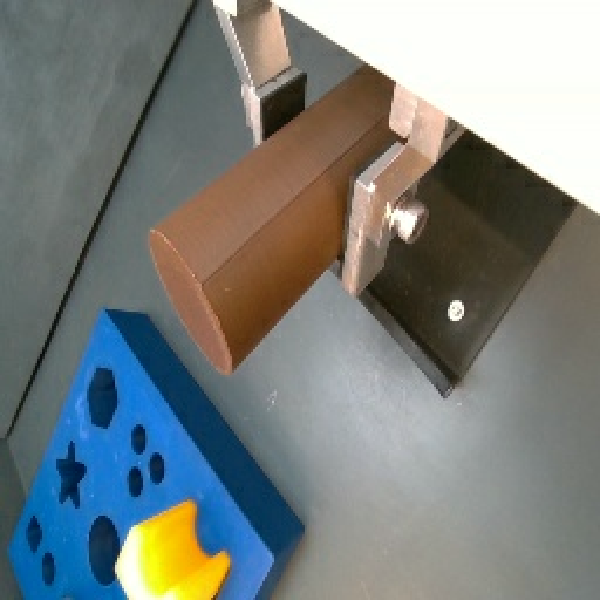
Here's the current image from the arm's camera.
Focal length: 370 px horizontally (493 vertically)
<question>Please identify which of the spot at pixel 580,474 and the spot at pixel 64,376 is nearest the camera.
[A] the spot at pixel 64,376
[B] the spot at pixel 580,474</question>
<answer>B</answer>
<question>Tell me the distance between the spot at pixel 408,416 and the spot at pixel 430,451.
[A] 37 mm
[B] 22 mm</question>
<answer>B</answer>
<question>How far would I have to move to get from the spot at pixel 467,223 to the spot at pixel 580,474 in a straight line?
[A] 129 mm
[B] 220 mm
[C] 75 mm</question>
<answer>A</answer>
